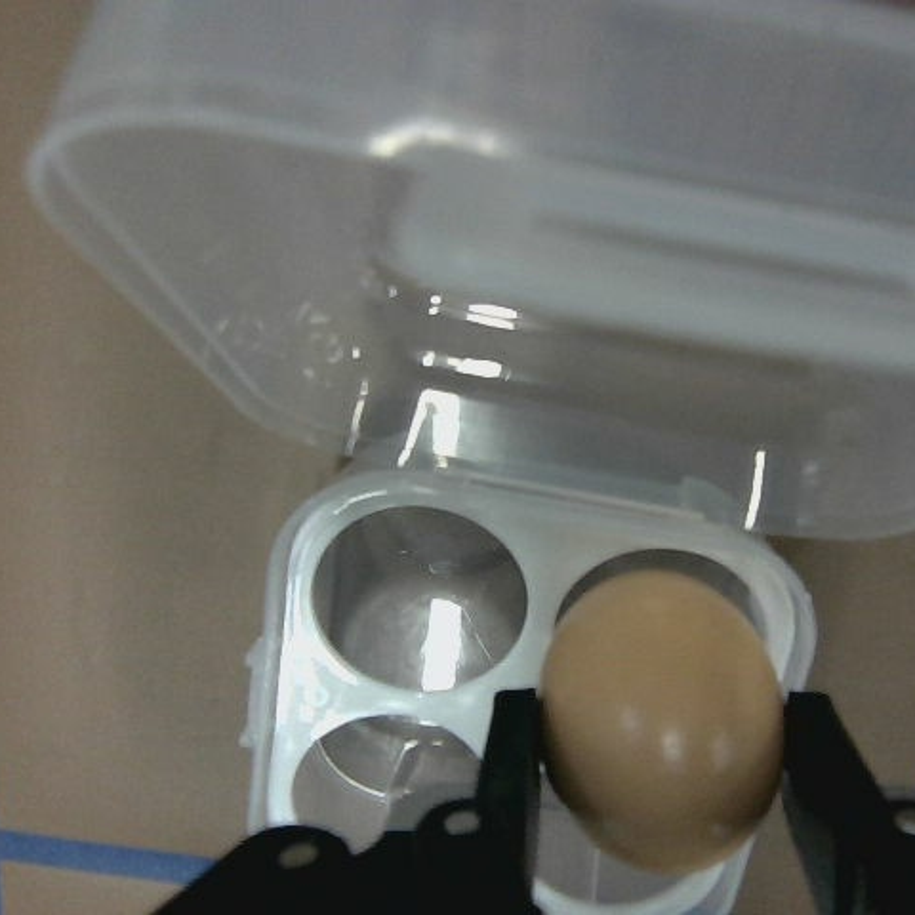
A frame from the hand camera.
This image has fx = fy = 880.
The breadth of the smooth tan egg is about 1.5 inches.
